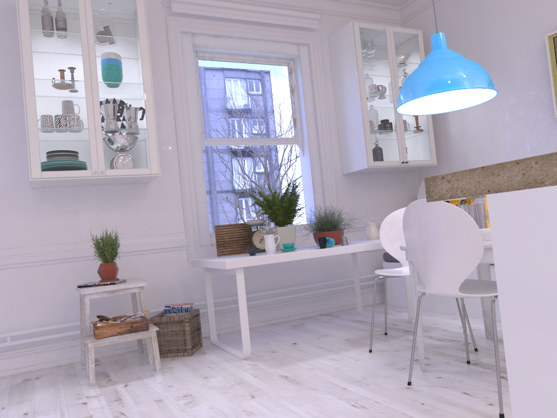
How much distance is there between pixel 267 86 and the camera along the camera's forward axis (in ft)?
14.6

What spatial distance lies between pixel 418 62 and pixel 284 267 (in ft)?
7.57

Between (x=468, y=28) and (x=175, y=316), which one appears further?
(x=468, y=28)

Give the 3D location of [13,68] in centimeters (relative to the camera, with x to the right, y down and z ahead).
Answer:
(-186, -98, 339)

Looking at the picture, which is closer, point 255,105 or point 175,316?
point 175,316

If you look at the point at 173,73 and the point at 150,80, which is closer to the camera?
the point at 150,80

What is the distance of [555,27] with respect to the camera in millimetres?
3595

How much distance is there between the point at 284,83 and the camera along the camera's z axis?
4524 millimetres

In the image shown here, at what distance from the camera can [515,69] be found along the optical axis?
3.90m

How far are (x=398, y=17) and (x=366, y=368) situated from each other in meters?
3.82

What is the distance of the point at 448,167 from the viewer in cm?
461

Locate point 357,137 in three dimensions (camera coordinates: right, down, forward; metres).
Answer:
(0.70, -0.63, 4.29)

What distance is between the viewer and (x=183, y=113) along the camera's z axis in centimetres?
390

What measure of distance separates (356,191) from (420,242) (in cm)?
256

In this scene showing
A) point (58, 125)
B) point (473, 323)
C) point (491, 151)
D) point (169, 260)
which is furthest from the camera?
point (491, 151)

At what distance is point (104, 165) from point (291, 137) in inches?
72.7

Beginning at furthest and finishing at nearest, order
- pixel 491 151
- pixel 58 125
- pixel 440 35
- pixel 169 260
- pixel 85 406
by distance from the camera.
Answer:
pixel 491 151 > pixel 169 260 > pixel 58 125 > pixel 440 35 > pixel 85 406

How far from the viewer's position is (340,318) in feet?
13.0

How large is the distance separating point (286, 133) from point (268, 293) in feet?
4.89

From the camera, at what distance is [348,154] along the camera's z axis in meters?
4.44

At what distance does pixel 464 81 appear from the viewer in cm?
254

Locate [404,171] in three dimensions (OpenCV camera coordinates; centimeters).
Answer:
(127, -38, 488)

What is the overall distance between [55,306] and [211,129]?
1.86 metres
